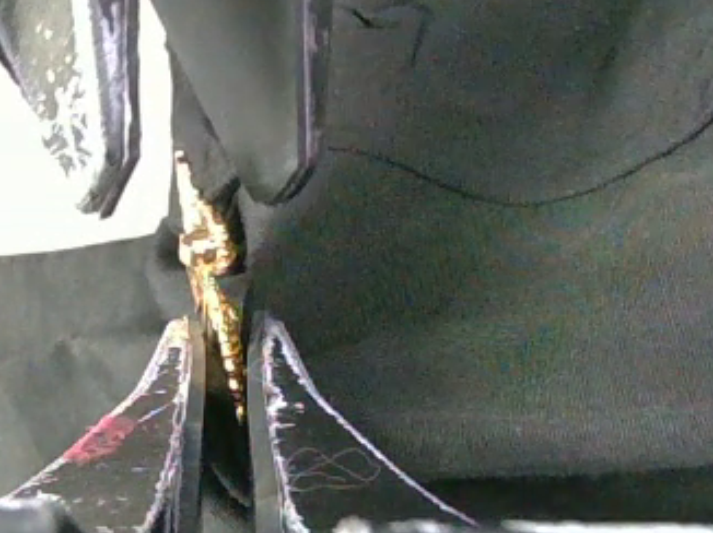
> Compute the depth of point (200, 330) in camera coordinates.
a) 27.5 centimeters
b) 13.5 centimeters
b) 13.5 centimeters
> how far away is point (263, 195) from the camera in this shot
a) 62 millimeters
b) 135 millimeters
b) 135 millimeters
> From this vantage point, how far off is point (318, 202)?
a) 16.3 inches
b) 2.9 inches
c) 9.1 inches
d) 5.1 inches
c) 9.1 inches
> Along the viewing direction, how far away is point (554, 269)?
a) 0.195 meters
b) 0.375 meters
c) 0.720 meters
a) 0.195 meters
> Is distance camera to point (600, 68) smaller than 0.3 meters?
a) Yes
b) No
a) Yes
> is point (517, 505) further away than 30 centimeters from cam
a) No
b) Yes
a) No
